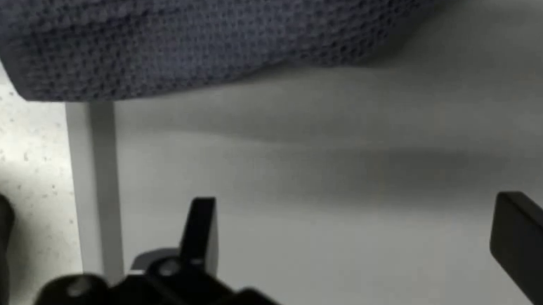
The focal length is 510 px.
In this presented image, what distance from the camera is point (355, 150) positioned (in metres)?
0.28

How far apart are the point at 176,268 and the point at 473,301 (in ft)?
0.91

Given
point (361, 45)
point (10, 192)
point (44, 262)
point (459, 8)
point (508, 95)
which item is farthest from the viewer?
point (44, 262)

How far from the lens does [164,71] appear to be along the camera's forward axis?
0.743 feet

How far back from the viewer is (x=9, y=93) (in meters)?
0.26

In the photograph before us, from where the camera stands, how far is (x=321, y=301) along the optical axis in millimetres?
330

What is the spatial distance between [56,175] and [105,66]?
93 millimetres

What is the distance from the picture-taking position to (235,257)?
1.022ft

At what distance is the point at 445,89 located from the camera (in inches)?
10.42

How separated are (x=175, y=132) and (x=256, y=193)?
0.06 m

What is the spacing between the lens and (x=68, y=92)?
8.71 inches

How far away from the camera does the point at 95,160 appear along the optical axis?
0.27 m

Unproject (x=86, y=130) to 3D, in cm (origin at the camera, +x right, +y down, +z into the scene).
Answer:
(-9.4, -1.1, 25.8)

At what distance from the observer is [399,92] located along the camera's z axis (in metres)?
0.27

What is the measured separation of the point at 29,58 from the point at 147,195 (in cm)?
11.0

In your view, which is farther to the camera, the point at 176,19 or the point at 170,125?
the point at 170,125

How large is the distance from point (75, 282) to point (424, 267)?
25.6 cm

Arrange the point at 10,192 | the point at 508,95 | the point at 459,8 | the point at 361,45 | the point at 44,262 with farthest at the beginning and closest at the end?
1. the point at 44,262
2. the point at 10,192
3. the point at 508,95
4. the point at 459,8
5. the point at 361,45

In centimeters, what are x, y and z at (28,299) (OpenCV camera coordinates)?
(-15.7, 9.5, 32.5)

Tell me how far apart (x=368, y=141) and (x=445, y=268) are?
4.13 inches

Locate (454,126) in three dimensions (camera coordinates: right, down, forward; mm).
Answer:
(97, -14, 274)

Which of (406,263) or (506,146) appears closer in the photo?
(506,146)

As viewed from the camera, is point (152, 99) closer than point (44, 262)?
Yes
